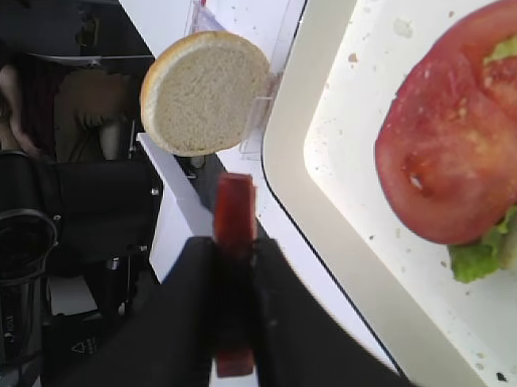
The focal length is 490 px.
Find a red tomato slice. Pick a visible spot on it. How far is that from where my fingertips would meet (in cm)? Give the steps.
Where the fingertips would meet: at (233, 276), depth ≈ 11.9 cm
Red tomato slice: at (460, 148), depth ≈ 16.7 cm
Ahead = object depth - fingertip depth = 16.7 - 11.9 = 4.8 cm
Right of the fingertips ≈ 7.7 cm
Down from the fingertips ≈ -3.0 cm
Total distance = √(ahead² + right² + down²) = √(4.8² + 7.7² + (-3.0)²) = 9.6 cm
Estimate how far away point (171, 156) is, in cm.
48.2
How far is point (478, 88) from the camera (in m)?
0.164
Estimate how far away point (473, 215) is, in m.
0.162
